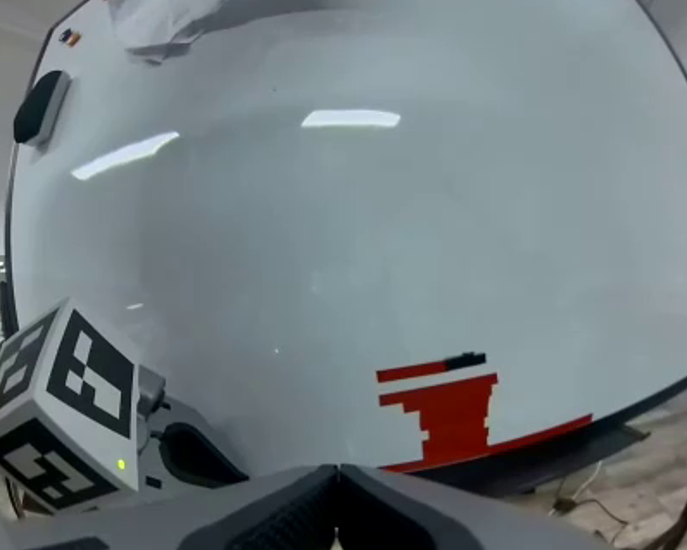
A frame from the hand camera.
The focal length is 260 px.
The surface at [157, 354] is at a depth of 211 millimeters.
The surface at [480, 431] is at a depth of 191 millimeters.
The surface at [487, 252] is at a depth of 208 millimeters.
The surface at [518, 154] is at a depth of 215 millimeters.
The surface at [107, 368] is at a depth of 103 millimeters.
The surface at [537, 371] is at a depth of 196 millimeters.
